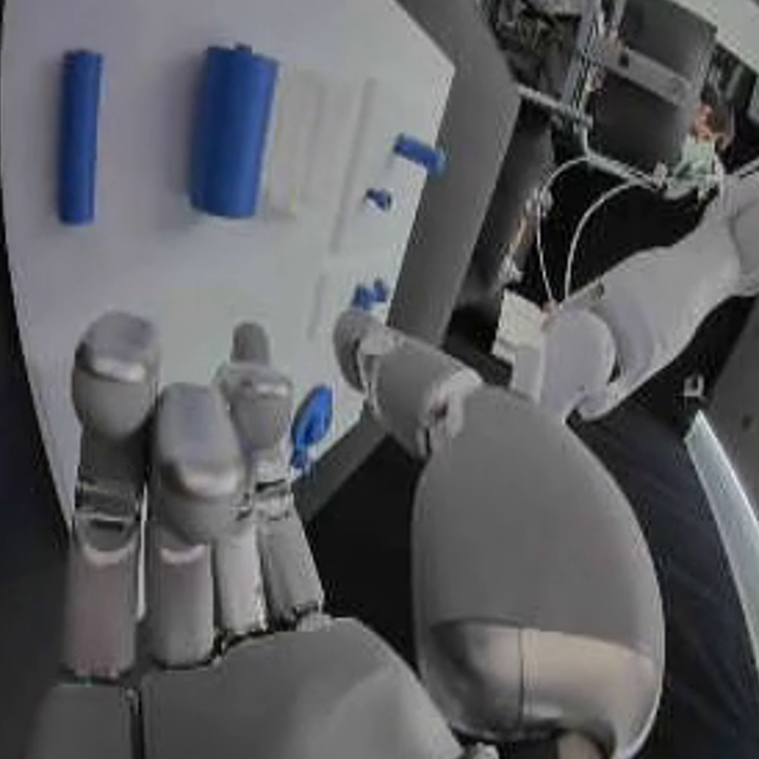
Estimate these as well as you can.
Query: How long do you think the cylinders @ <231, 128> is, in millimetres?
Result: about 57 millimeters
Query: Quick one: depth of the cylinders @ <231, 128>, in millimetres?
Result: about 128 millimeters
